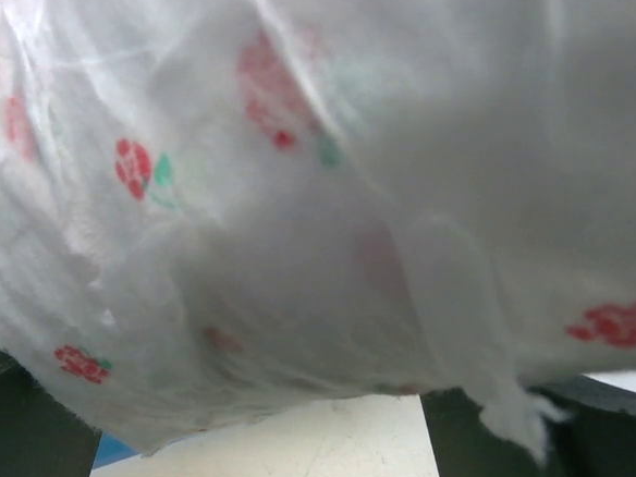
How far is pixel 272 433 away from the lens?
1.268ft

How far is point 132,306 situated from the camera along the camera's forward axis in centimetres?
6.1

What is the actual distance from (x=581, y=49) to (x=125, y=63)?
0.049 m

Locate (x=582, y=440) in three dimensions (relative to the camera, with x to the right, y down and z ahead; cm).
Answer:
(3.5, 2.7, 6.4)

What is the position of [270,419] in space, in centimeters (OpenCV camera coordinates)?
(-4.1, 15.4, 39.5)

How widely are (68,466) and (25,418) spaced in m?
0.024

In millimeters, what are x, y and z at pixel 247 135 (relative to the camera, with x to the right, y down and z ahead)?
(-8, -11, 51)

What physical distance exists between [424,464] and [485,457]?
1.192 ft

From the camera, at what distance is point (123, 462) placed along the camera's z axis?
0.327 meters

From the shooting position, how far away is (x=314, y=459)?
383 mm

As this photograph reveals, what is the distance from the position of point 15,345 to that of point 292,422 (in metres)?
0.358

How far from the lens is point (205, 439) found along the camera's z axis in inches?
14.23

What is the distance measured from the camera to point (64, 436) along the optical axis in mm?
102

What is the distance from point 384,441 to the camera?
0.419m

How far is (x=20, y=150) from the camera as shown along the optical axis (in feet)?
0.193

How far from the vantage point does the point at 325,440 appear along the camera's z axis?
1.310 feet

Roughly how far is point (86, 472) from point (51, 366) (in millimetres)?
58

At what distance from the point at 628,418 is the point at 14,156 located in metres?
0.085
